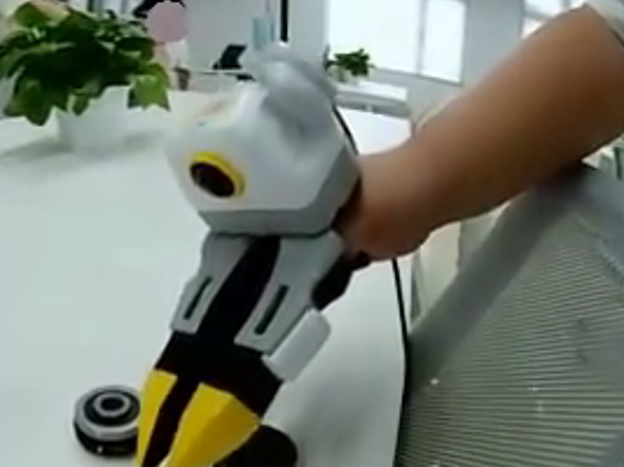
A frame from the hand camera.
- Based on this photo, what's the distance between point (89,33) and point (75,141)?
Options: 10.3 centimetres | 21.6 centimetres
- 21.6 centimetres
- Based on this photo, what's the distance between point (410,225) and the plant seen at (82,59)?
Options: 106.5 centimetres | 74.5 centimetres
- 74.5 centimetres
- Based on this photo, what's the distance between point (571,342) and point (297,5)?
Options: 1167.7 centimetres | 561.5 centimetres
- 561.5 centimetres
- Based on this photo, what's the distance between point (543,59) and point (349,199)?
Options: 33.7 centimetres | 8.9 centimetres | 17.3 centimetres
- 17.3 centimetres
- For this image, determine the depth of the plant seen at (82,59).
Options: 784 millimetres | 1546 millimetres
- 784 millimetres
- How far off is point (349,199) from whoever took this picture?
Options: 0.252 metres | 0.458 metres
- 0.252 metres
